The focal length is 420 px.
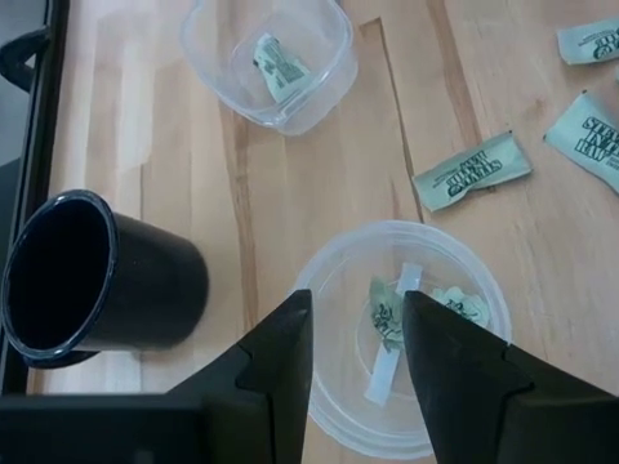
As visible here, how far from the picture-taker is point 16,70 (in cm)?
48.0

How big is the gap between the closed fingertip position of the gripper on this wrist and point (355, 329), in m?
0.145

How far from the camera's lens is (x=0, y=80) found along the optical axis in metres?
2.444

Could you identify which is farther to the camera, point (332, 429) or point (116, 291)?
point (116, 291)

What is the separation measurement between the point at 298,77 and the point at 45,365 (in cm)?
27.3

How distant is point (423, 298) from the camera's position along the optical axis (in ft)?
0.328

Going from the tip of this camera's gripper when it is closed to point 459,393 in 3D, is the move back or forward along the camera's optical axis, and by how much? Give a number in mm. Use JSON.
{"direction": "back", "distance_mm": 38}

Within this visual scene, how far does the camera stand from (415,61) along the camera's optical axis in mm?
279

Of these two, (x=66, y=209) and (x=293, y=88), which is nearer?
(x=66, y=209)

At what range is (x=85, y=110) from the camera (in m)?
0.437

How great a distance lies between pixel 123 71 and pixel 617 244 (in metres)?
0.441

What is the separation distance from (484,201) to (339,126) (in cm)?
11.2

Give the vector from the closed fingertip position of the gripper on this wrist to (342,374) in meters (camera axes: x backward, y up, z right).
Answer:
(-0.126, -0.061, 0.006)

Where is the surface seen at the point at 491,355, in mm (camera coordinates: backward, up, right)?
(-69, -21, 31)

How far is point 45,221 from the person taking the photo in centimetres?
27.2

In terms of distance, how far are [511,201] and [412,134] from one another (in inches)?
2.97

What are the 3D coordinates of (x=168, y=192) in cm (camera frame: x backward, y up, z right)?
(-35.1, 3.3, -11.7)

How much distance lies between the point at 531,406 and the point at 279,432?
36 mm

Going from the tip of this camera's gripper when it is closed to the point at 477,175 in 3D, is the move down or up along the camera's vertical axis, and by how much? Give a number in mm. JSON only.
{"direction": "up", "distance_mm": 52}

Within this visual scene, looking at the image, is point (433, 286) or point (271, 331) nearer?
point (271, 331)

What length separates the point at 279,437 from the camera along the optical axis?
6.5 centimetres

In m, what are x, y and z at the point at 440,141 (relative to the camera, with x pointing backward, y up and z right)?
(-0.257, 0.056, 0.081)

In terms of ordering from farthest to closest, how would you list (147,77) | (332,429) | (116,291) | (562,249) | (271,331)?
(147,77), (116,291), (562,249), (332,429), (271,331)

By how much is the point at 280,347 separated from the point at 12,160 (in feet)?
8.553

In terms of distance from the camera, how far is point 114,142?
1.316ft

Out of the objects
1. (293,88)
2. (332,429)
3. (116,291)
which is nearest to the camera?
(332,429)

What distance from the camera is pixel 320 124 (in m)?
0.301
